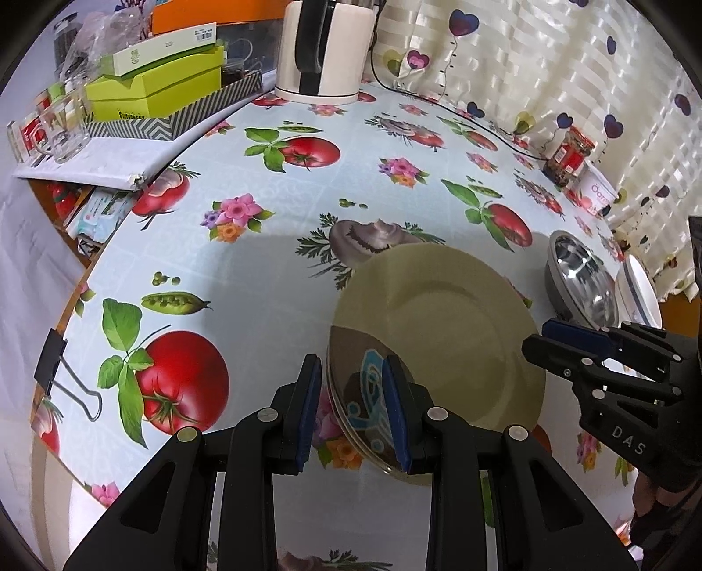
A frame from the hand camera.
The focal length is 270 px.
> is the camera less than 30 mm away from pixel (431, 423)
No.
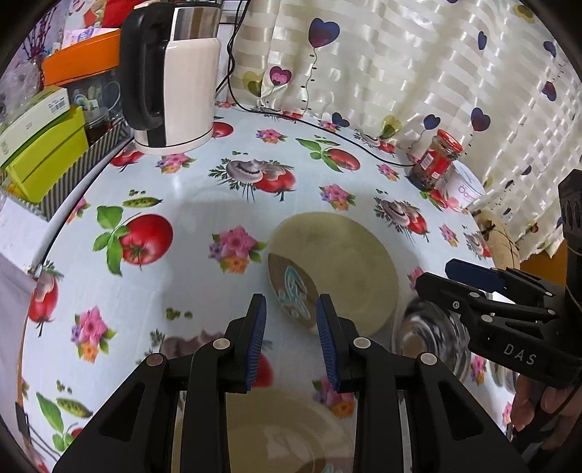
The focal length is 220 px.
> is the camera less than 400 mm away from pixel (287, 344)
Yes.
